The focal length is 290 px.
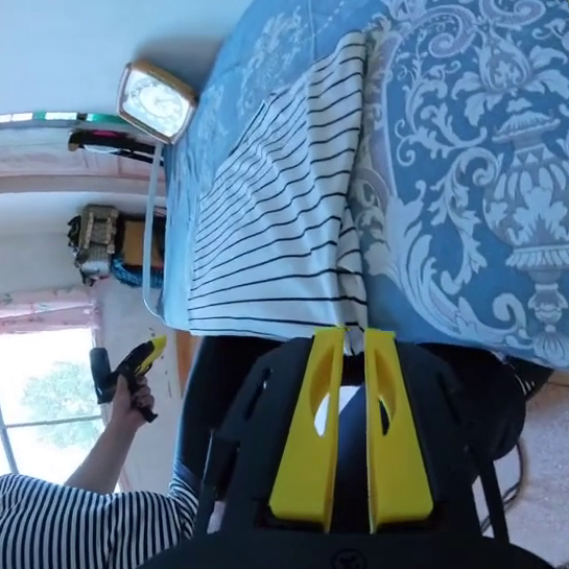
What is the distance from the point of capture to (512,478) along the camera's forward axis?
24.36 inches

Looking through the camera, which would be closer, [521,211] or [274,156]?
[521,211]

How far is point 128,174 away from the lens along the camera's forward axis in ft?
9.809

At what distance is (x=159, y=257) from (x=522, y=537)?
14.025ft

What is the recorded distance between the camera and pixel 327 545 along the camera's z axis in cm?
4.0

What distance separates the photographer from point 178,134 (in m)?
1.746

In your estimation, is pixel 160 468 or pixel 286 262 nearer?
pixel 286 262

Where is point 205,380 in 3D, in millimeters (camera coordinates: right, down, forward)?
(-226, 253, 771)

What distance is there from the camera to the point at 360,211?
0.348 meters

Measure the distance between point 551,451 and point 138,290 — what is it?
499.8 centimetres

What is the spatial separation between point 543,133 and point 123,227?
4.147m

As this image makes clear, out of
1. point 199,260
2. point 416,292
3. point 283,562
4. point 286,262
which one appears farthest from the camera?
point 199,260

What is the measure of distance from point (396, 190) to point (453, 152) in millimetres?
75

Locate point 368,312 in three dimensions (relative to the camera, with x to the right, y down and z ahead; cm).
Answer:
(9.5, 3.1, 32.5)

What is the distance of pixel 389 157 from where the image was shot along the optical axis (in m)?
0.314

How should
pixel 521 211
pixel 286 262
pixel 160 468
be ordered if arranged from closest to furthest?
pixel 521 211
pixel 286 262
pixel 160 468

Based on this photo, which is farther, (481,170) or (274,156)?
(274,156)

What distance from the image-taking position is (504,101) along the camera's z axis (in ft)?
0.637

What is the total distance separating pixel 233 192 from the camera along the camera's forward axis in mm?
779

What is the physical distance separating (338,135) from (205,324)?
0.671 meters

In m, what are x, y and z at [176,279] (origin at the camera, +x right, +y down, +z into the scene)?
(-0.554, -0.040, 1.491)

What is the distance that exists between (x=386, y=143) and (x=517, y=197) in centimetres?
17.9

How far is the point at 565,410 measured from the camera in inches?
20.70
